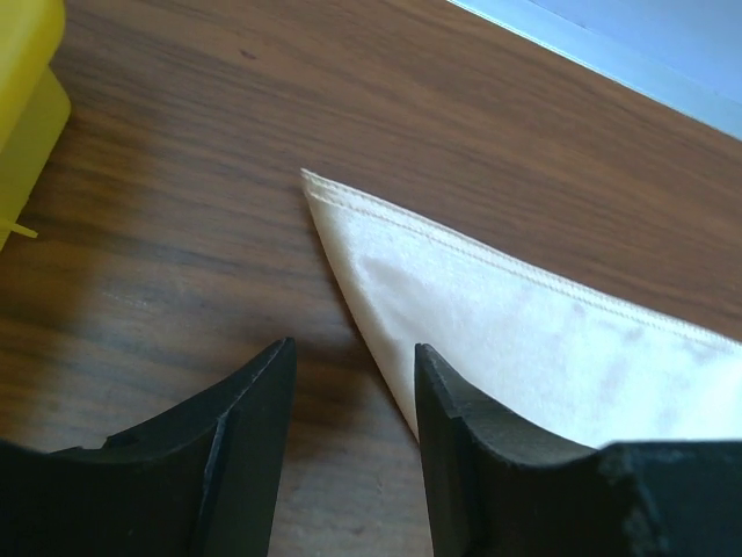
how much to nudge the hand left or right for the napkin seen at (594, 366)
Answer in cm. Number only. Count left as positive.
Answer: -10.4
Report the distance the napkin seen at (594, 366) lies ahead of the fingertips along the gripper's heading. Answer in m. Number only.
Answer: 0.024
